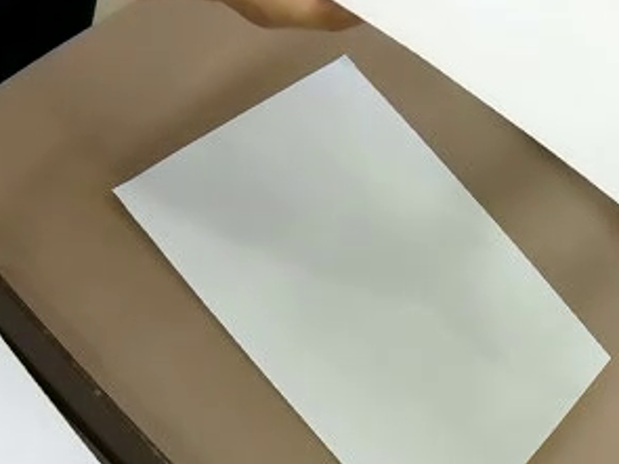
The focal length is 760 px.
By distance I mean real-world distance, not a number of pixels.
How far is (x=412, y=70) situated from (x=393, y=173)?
101mm

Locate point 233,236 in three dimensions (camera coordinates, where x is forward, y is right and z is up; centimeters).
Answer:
(46.2, -4.6, -0.2)

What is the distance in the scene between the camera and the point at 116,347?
16.09 inches

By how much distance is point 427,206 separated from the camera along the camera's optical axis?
20.46 inches

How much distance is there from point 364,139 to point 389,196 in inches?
1.83

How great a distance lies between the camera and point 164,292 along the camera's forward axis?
0.432 meters

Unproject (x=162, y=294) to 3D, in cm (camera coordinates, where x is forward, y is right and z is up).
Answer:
(43.1, -8.5, -3.5)

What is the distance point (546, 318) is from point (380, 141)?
0.170 metres

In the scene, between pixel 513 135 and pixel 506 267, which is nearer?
pixel 506 267

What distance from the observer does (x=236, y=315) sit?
44.0 cm

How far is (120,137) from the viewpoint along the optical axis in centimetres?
46.8

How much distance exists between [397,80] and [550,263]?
17.7cm

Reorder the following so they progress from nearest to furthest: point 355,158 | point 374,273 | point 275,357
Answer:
point 275,357, point 374,273, point 355,158

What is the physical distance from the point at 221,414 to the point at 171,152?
0.169 m

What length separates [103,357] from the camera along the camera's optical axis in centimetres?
40.4

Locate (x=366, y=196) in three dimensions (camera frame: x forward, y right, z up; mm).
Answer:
(507, 38, 24)

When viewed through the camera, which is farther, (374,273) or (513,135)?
(513,135)

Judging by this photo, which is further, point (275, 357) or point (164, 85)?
point (164, 85)

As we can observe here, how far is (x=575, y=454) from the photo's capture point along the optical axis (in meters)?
0.472

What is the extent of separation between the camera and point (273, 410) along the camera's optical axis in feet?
1.381

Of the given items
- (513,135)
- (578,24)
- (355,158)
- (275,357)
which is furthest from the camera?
(513,135)

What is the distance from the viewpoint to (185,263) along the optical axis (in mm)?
443

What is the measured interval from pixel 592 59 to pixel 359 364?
232mm
